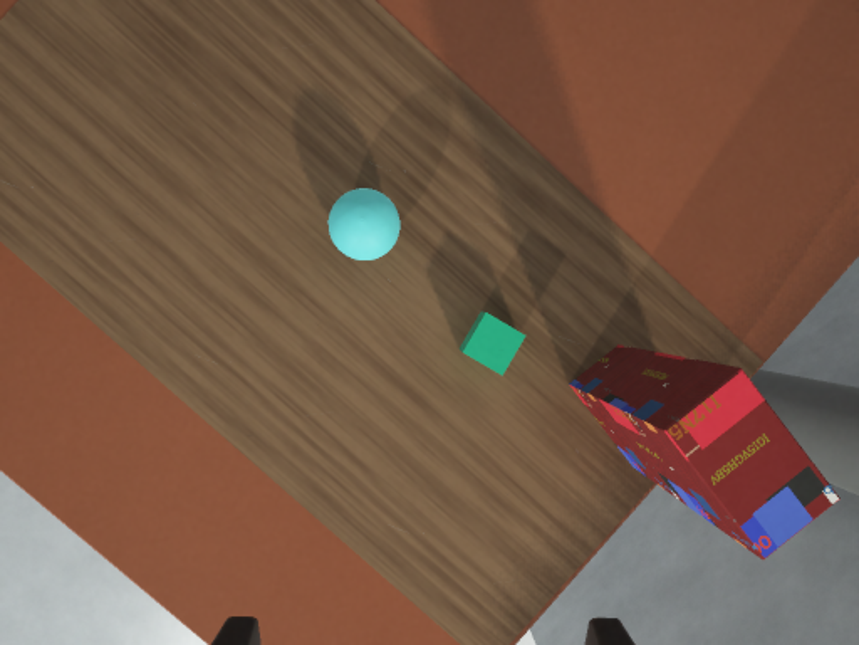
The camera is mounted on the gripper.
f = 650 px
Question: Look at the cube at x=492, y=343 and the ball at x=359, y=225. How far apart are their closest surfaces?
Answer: about 64 mm

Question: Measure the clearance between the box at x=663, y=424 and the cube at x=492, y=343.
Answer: about 42 mm

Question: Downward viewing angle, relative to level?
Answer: about 87°

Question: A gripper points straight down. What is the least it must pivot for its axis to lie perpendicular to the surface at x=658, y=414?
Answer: about 90°

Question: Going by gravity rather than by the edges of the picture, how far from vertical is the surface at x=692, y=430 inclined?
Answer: about 90°

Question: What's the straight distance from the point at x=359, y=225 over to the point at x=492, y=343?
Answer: about 97 mm

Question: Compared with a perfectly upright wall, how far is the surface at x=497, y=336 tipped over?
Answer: about 90°

